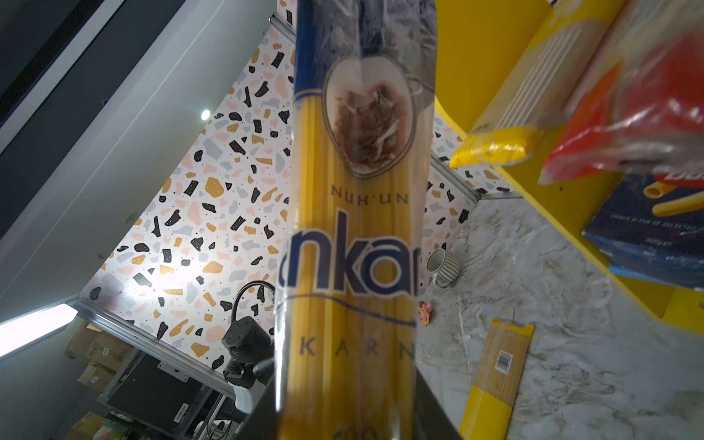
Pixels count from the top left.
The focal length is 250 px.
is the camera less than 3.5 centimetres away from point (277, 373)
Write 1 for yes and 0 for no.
0
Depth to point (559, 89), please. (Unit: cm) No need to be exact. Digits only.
20
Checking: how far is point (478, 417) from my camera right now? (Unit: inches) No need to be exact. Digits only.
19
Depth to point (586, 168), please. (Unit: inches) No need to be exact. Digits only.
6
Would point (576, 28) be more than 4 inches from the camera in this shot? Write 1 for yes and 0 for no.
1
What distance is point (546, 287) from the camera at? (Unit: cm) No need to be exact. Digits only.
54
